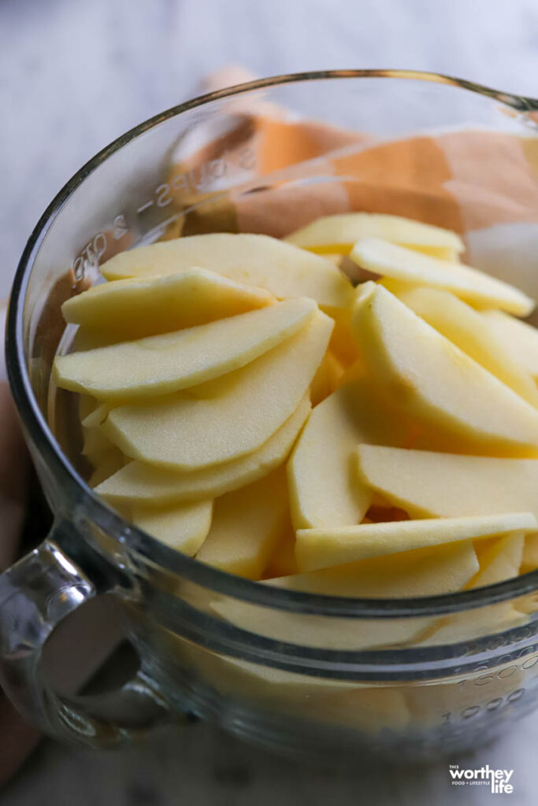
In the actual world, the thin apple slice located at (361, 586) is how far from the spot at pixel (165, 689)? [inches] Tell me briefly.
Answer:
Just about 3.4 inches.
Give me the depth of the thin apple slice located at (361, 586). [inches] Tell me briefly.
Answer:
The thin apple slice located at (361, 586) sits about 13.6 inches away.
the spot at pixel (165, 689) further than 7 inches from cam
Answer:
yes
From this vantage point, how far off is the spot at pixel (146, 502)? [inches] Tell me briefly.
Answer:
Its depth is about 13.9 inches.
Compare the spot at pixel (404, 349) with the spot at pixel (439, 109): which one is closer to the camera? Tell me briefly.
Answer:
The spot at pixel (404, 349) is closest.
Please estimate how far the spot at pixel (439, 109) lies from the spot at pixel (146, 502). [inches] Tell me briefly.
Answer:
I'd say 7.2 inches.
